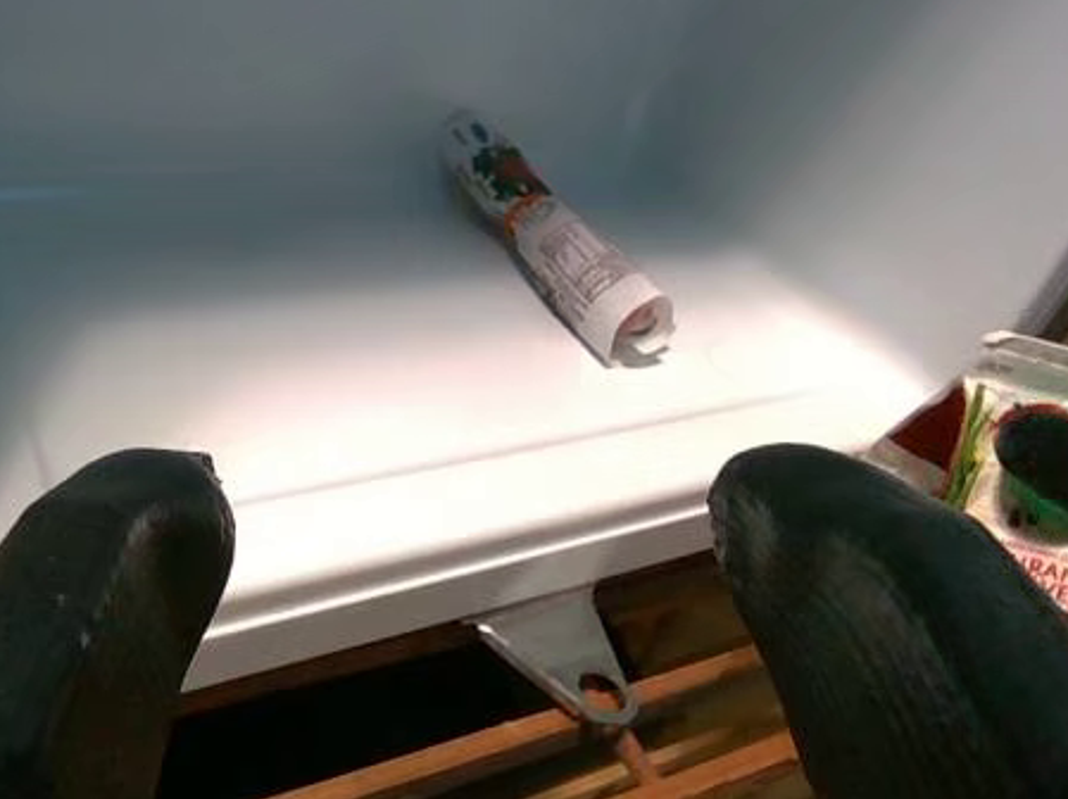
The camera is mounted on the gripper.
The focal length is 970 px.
1. Width of the tube near (560,243) please.
3.2 centimeters
2. How far away from the viewer does the tube near (560,243) sit?
36.3 centimeters
